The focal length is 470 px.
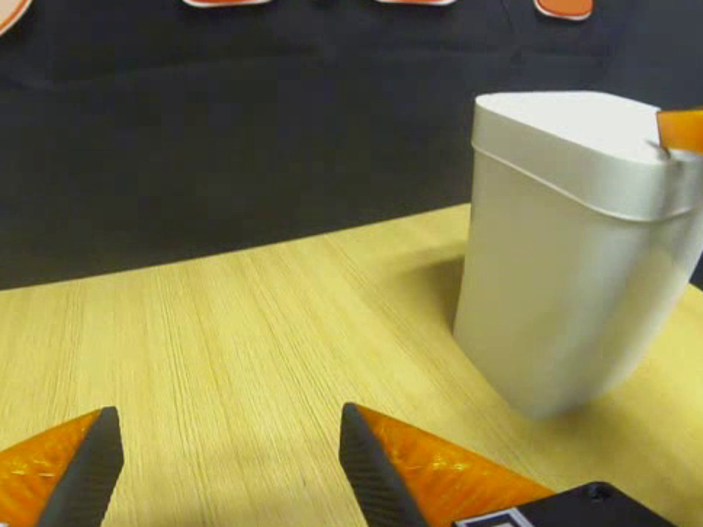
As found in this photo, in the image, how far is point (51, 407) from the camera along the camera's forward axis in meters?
0.367

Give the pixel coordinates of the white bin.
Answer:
[581, 266]

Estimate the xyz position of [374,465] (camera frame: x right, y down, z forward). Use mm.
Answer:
(10, 65, 121)

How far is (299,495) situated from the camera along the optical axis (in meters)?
0.335

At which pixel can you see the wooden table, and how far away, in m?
(202, 368), 0.446 m

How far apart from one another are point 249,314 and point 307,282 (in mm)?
96

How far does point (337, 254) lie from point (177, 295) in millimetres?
227

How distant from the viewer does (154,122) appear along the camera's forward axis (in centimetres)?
45.5

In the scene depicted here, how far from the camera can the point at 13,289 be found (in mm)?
503

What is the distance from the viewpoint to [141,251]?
55.5 cm

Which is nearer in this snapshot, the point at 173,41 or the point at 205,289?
the point at 173,41

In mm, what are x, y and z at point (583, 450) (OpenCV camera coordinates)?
(232, 201, 369)

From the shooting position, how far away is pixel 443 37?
1.799 feet

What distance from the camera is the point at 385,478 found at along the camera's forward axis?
0.113 metres

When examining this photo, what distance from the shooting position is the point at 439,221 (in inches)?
29.37

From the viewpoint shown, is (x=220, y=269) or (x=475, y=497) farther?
(x=220, y=269)

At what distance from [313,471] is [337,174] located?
1.374 ft

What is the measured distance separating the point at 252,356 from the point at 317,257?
21.5cm
